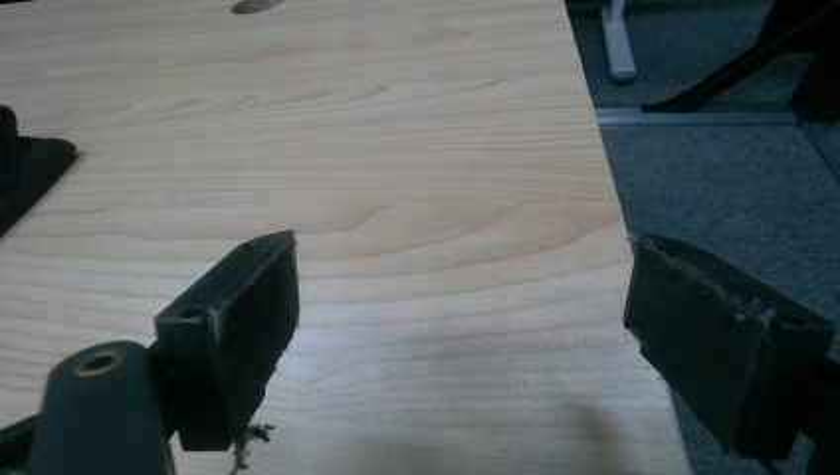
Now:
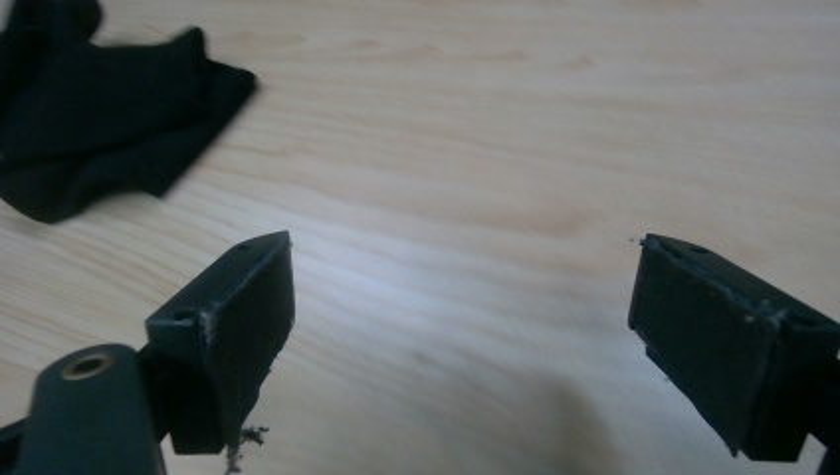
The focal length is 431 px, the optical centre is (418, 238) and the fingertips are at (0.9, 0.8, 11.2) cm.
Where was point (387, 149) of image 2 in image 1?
[202, 188]
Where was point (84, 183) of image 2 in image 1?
out of view
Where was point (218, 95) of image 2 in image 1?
[25, 167]
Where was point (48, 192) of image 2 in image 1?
out of view
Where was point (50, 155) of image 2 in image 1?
out of view
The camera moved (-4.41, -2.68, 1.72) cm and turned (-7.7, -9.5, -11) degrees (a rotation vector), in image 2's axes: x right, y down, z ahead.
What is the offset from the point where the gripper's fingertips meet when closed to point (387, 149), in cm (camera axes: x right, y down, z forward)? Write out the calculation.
Same point in image 1: (202, 188)
Lens distortion: small
Corrected for the turn = (202, 188) rotated by (7.7, 9.5, 11) degrees = (298, 101)
Parallax in x = 298 - 387 = -89 px
Pixels from centre = 298 - 418 = -120 px
Depth = (focal length · move right - pixels from centre · move ahead) / parallax = (431 · (-4.41) - (-120) · 1.72) / (-89) = (-1900.71 - (-206.4)) / (-89) = -1694.31 / (-89) = 19.0 cm
Right of the camera = (x - centre x) · depth / focal length = (387 - 418) · 19.0 / 431 = -1.4 cm
Down from the camera = (y - centre y) · depth / focal length = (149 - 238) · 19.0 / 431 = -3.9 cm
From the fingertips = (right, down, depth) - fingertips = (-1.4, -3.9, 19.0) - (0.9, 0.8, 11.2) = (-2.3, -4.7, 7.8) cm
Would closing now pinch that exact spot? no
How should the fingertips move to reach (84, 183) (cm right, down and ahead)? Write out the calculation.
Same point in image 1: out of view, so can't triangulate
Depth ≈ 19.4 cm
Right of the camera ≈ -15.2 cm
Down from the camera ≈ -2.5 cm
From the fingertips = (right, down, depth) - fingertips = (-15.2, -2.5, 19.4) - (0.9, 0.8, 11.2) = (-16.1, -3.3, 8.2) cm
Would closing now pinch that exact spot? no
